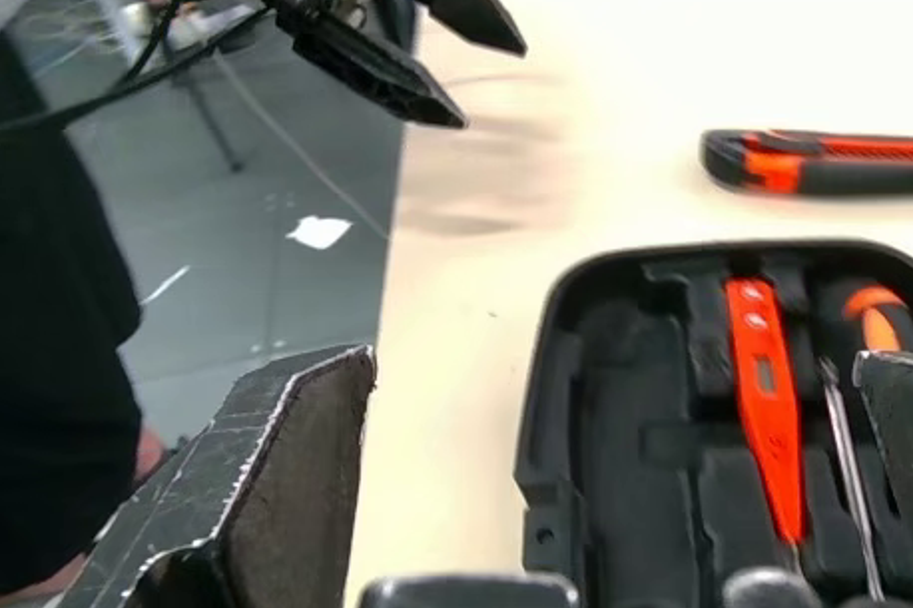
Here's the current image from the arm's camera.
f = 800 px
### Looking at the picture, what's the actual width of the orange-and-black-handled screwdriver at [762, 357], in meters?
0.019 m.

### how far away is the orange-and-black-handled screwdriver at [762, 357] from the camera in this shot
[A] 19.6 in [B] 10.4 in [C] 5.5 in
[B] 10.4 in

